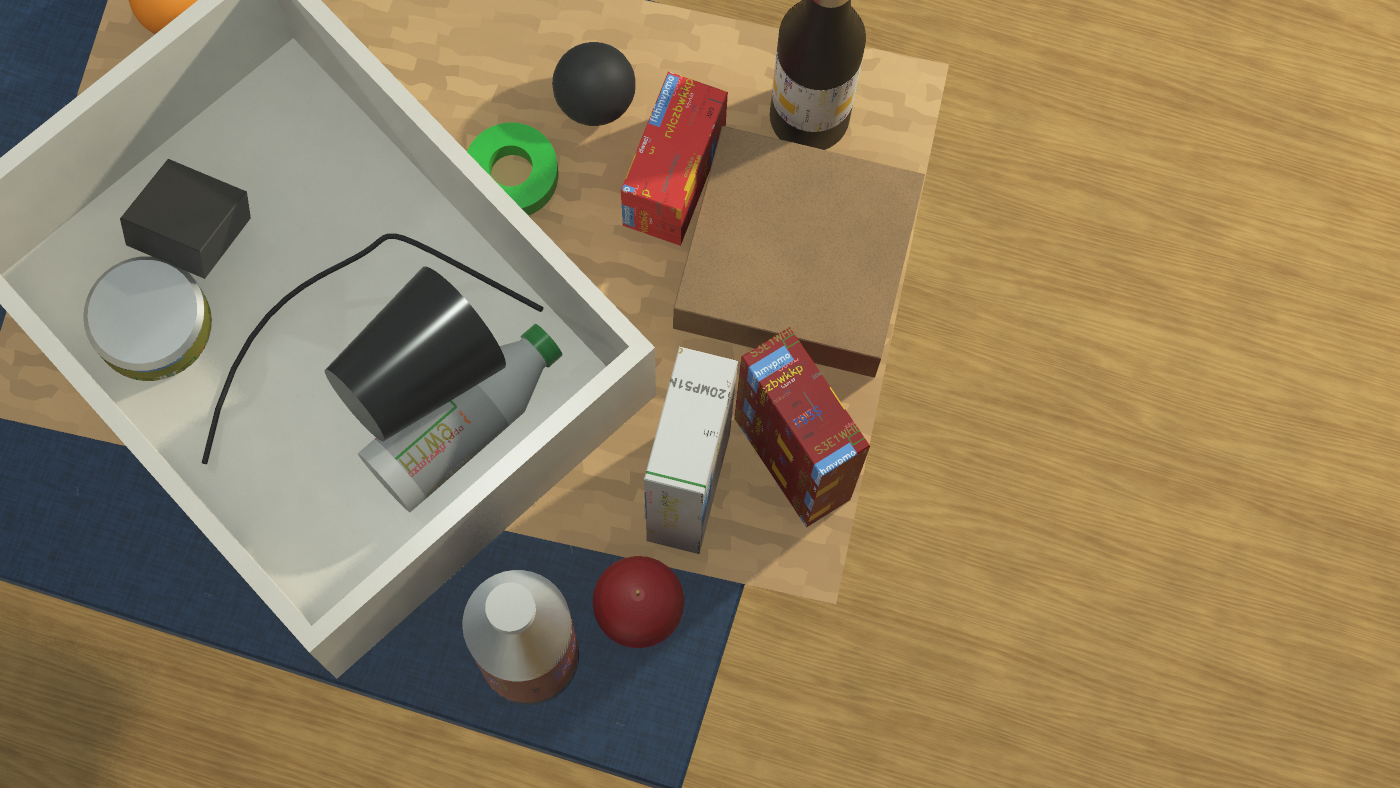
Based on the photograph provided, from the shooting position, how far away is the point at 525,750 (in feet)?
7.34

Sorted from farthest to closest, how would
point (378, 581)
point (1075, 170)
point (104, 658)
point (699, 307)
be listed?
point (1075, 170) → point (104, 658) → point (699, 307) → point (378, 581)

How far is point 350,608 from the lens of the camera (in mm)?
1402

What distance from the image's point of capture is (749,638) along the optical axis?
2273 mm

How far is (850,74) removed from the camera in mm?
1500

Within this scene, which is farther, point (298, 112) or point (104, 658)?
point (104, 658)

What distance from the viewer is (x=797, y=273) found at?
154.1 cm

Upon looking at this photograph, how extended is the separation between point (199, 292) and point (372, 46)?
23.6cm

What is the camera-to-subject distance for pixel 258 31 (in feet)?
5.20

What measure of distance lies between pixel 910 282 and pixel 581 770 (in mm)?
634

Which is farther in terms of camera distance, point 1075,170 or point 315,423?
point 1075,170

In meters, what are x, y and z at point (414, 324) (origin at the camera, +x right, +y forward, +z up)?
(-0.188, 1.438, 0.046)

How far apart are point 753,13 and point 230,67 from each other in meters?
0.97

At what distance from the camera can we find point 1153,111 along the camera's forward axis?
2.44 m

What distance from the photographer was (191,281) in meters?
1.55

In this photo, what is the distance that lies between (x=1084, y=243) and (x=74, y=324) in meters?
1.21

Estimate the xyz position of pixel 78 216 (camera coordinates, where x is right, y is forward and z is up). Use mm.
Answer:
(-454, 1594, 130)
